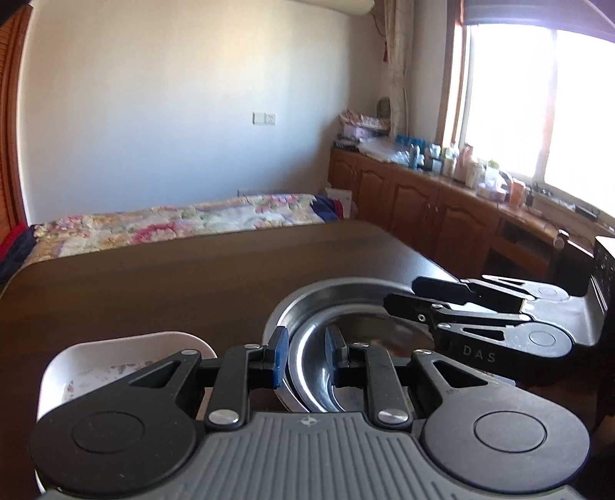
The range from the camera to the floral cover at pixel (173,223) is 109.3 cm.
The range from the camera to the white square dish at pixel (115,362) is 18.9 cm.
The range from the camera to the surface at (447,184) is 128.5 cm.
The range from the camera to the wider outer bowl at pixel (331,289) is 21.8 cm.
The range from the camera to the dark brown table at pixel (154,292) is 29.4 cm.
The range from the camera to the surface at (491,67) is 120.2 cm.
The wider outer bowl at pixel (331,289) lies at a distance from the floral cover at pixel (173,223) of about 107.4 cm.
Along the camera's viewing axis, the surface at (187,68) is 142.0 cm out.
